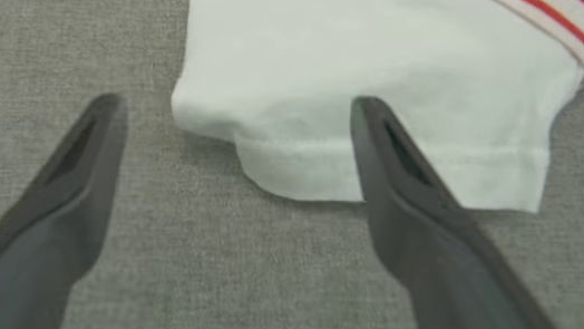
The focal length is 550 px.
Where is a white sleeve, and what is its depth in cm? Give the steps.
Pixel: (379, 68)
Opposite edges: (187, 24), (549, 147)
Size in the image = sqrt((549 - 187)^2 + (147 - 24)^2) = 382 px
Real size ≈ 11.0 cm
Depth = focal length * real size / size in the image = 550 * 11.0 / 382 = 15.8 cm
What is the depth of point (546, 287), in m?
0.150
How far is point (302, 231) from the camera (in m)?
0.154
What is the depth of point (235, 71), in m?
0.152
